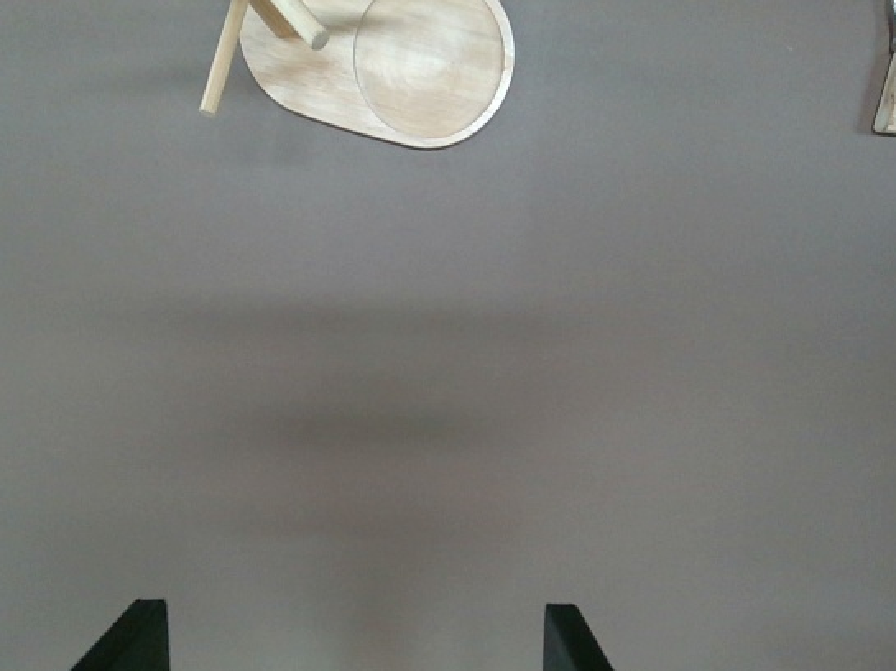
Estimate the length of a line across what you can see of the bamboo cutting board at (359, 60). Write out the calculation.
Physical span ≈ 21.0 cm
Edge pixels: (245, 60), (513, 60)
Span in pixels = 513 - 245 = 268 px
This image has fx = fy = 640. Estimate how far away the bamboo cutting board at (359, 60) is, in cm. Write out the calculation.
Depth = focal length × physical span / span in pixels = 640 × 21.0 / 268 = 50.1 cm
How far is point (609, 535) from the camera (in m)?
0.640
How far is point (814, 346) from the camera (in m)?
0.583
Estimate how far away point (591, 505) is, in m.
0.630
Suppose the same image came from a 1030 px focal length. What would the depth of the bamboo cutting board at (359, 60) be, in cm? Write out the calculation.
Depth = focal length × physical span / span in pixels = 1030 × 21.0 / 268 = 80.7 cm
